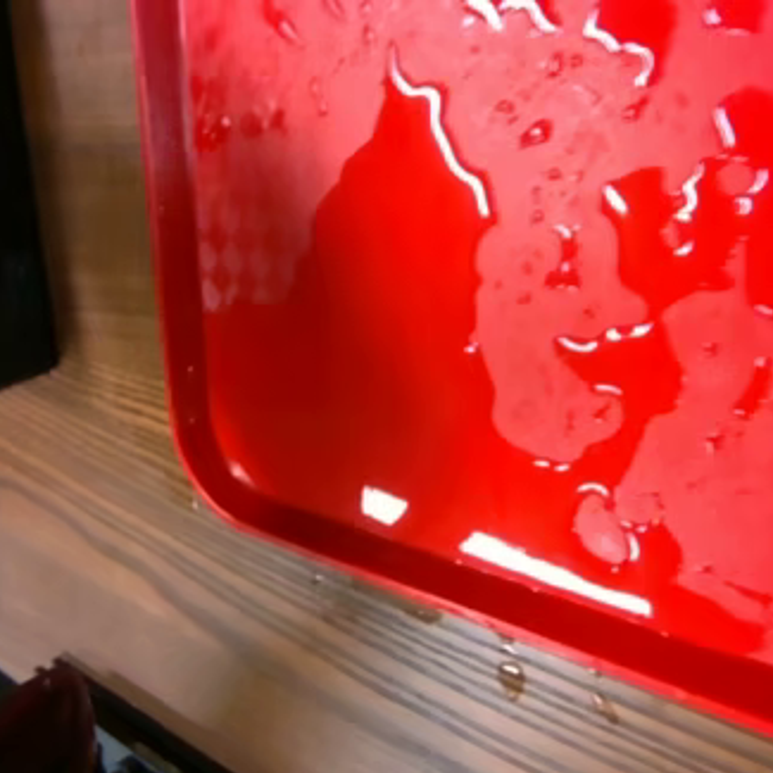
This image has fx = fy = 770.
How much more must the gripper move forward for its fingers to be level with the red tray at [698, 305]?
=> 15.0 centimeters
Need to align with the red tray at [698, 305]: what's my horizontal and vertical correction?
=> Right: 6.9 centimeters / up: 0.9 centimeters
